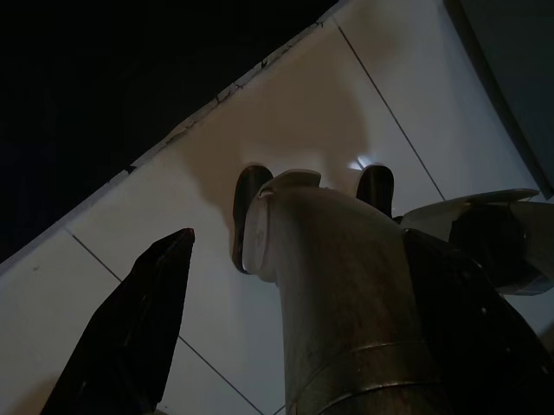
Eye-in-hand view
> How far back from the lens is the point at (174, 168)? Use a full sentence.
The distance from the camera to the point at (174, 168) is 22.4 inches.
> Estimate the camera's range to the point at (393, 59). Use a full sentence.
The range from the camera to the point at (393, 59) is 24.9 inches.
> At what distance from the camera does the point at (149, 138) appear? Use a full sentence.
The point at (149, 138) lies at roughly 21.3 inches from the camera.
> Please verify whether the lens is less than 20 inches from the point at (518, 219).
yes
> is the point at (198, 164) further away than 10 inches from cam
yes
> What's the z-distance of the point at (503, 226) from the camera? Use a full sentence.
The z-distance from the camera to the point at (503, 226) is 11.8 inches.
